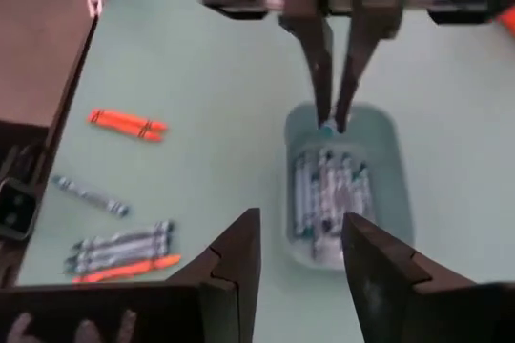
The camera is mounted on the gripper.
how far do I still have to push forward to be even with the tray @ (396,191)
0.151 m along the approach axis.
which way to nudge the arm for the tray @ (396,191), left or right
Confirmed: right.
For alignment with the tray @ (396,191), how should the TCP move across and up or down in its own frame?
You'd move 0.092 m right and 0.054 m down.
